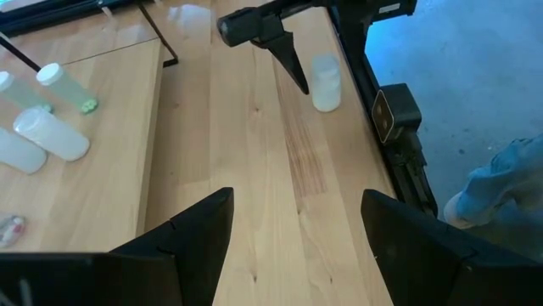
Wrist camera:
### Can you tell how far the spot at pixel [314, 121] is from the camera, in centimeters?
Around 33.1 centimeters

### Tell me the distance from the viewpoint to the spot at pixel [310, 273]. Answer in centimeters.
Around 24.9 centimeters

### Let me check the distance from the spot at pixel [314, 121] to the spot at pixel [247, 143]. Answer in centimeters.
Around 8.5 centimeters

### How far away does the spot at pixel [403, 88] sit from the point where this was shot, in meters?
Around 0.261 meters

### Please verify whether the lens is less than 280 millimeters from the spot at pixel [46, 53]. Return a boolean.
False

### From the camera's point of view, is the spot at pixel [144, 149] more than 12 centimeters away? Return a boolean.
True

